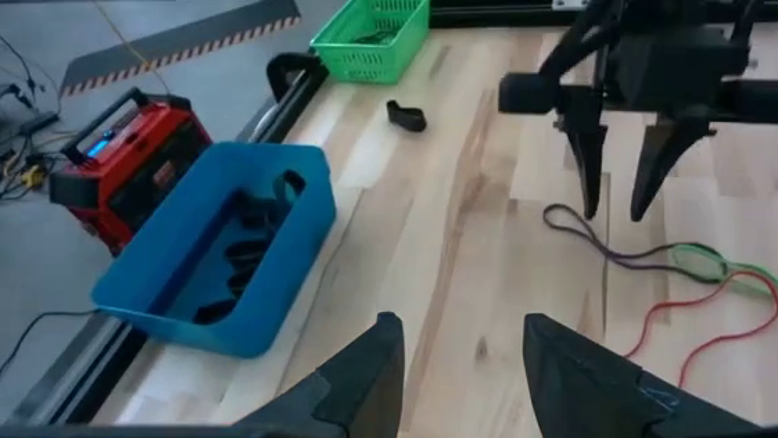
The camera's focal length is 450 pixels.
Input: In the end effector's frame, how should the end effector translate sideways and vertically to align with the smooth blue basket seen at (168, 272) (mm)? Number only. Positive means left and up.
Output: [234, -93]
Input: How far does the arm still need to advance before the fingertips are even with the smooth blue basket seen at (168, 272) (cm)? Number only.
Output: 26.3
